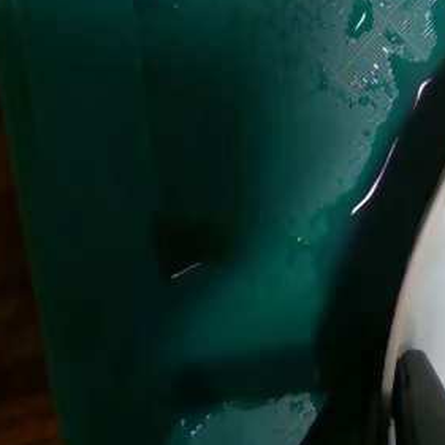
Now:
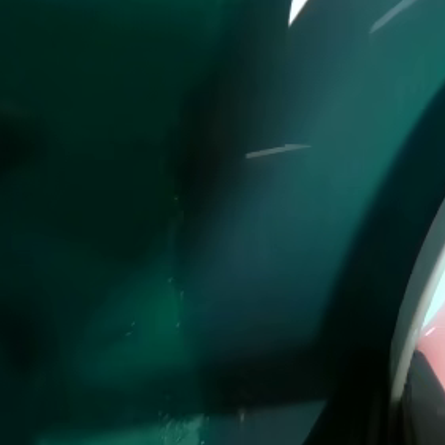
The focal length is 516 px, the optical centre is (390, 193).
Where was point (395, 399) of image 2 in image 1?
on the gripper
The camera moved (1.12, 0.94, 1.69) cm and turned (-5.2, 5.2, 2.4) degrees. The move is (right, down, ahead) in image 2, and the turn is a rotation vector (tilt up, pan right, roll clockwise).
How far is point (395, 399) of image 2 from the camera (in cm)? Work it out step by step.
In image 1: it moves with the camera, so can't triangulate
Depth ≈ 8.4 cm
